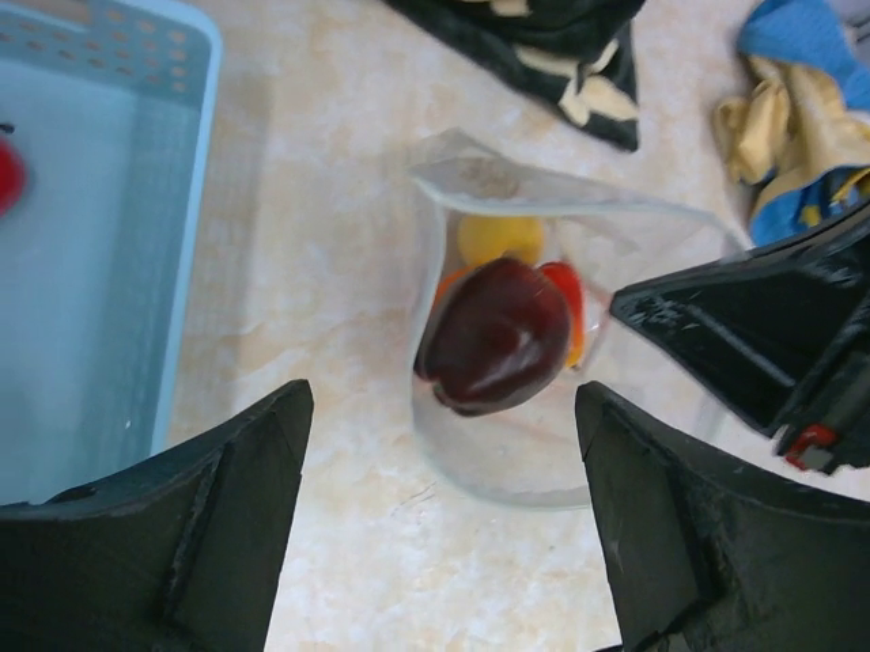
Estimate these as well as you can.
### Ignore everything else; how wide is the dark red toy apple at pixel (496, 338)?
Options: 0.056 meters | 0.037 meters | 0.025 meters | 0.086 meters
0.086 meters

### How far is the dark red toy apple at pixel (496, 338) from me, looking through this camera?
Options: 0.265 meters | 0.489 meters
0.265 meters

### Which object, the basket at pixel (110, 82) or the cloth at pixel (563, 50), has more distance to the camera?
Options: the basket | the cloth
the cloth

